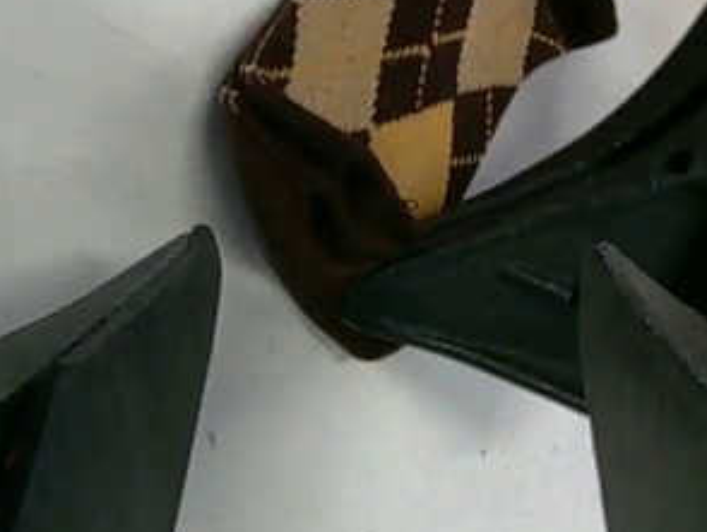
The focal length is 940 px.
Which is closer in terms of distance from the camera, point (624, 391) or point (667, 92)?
point (624, 391)

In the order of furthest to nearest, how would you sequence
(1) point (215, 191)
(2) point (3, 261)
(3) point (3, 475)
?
(1) point (215, 191), (2) point (3, 261), (3) point (3, 475)

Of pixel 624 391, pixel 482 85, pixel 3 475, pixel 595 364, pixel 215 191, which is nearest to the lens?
pixel 3 475

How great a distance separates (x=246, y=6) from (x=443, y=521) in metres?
0.155

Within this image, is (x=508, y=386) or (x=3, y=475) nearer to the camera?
(x=3, y=475)

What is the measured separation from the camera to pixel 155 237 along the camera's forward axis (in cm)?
19.0

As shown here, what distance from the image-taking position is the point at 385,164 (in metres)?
0.227

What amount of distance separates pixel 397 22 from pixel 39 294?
107 millimetres

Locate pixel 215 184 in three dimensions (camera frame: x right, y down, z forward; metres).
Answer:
(-0.029, -0.017, 0.200)

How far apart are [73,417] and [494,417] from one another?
20.9cm

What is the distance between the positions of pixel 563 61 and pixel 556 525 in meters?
0.158

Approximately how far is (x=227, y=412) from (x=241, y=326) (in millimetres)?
18

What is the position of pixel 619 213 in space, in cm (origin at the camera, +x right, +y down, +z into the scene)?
(5.8, -1.2, 20.3)

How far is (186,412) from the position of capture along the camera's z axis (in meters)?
0.138

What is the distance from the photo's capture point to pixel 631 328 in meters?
0.112

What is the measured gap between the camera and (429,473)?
0.268 metres

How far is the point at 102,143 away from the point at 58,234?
0.019 meters

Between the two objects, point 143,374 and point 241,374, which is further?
point 241,374

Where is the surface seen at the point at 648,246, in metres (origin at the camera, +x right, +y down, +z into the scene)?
(0.066, -0.004, 0.208)

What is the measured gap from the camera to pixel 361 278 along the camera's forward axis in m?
0.208

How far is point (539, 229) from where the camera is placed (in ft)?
0.672

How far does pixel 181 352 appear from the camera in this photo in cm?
13.5

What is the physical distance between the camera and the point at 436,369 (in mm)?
266
